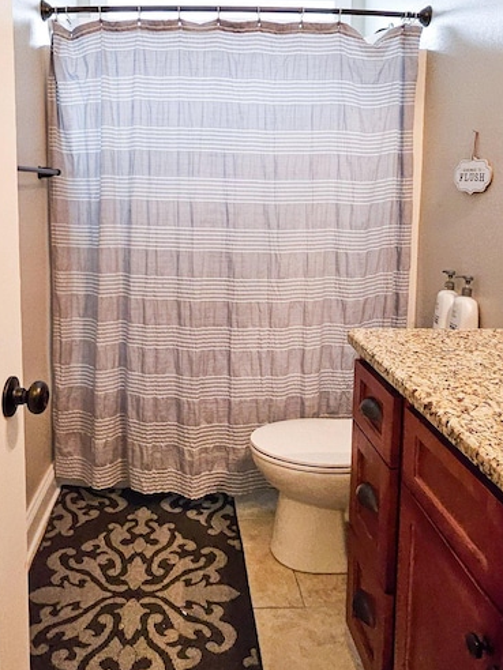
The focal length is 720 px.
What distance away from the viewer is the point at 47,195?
258cm

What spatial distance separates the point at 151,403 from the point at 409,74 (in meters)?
1.49

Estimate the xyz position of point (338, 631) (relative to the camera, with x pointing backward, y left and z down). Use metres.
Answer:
(-2.00, -0.24, 0.83)

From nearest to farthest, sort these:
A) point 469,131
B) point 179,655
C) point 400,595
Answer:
point 400,595 < point 179,655 < point 469,131

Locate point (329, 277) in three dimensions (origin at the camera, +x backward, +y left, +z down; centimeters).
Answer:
(-270, -28, -21)

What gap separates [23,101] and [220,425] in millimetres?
1326

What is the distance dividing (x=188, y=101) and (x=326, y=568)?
1.66 metres

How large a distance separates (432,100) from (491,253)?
745mm

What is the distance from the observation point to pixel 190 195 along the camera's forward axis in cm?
260

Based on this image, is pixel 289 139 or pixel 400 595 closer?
pixel 400 595

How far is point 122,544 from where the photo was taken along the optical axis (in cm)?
240

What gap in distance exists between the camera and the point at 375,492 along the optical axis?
1544 mm

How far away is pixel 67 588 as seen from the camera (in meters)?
2.09

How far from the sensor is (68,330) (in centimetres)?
264

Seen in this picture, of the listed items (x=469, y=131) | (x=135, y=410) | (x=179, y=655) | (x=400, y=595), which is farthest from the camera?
(x=135, y=410)

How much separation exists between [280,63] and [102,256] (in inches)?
36.3

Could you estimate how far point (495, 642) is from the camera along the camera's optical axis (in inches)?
37.6

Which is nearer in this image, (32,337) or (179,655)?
(179,655)

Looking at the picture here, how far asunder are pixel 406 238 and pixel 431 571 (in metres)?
1.67

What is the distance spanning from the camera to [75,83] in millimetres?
2567

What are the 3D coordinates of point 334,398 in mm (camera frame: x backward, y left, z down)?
(-2779, -312, 244)

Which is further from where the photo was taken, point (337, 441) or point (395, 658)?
point (337, 441)

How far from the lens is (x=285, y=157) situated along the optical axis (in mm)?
2627
